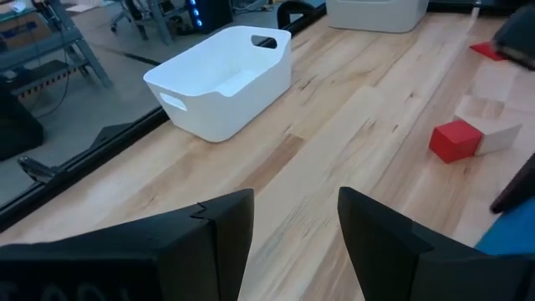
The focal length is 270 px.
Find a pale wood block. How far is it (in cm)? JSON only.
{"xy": [500, 130], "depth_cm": 26.6}
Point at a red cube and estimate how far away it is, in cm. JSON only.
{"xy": [456, 138], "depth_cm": 26.9}
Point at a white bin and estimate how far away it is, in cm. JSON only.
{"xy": [212, 104], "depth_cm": 33.2}
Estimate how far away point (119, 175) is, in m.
0.363
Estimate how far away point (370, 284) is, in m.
0.079
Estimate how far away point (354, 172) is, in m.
0.298
